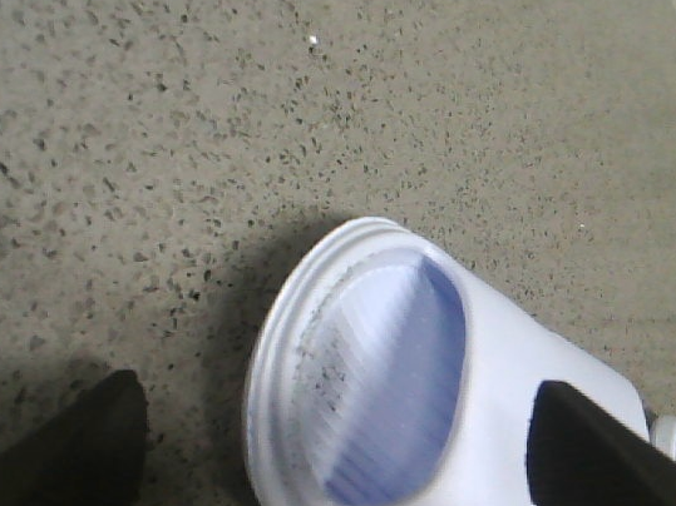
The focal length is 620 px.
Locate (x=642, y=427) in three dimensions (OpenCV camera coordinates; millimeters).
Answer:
(101, 58, 207)

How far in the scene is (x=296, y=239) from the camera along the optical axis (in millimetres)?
180

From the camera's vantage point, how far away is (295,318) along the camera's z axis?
138 mm

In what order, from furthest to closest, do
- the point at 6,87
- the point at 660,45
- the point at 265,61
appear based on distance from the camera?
the point at 660,45 > the point at 265,61 > the point at 6,87

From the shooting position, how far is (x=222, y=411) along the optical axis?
155 mm

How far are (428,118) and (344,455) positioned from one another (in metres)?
0.135

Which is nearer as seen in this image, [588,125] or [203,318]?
[203,318]

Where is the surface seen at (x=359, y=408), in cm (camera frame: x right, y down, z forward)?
(0.6, 4.1, 16.4)

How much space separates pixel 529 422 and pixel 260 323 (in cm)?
7.7

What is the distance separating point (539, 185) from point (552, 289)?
0.051 meters

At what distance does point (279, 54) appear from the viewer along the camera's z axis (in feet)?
0.605

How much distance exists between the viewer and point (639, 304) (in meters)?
0.377

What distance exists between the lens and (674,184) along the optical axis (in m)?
0.460

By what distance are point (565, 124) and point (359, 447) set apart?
0.780 feet

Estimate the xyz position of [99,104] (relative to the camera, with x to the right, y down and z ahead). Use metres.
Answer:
(-0.054, -0.034, 0.141)

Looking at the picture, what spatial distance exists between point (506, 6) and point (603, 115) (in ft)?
0.379

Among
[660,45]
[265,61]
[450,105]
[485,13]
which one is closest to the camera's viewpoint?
[265,61]

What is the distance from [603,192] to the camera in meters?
0.357

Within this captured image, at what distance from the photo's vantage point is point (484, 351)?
16.4cm

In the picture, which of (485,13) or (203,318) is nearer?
(203,318)

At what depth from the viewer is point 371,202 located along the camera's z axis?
20.7cm

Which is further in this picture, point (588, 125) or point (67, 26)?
point (588, 125)

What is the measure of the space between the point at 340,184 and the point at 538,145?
14.9 centimetres
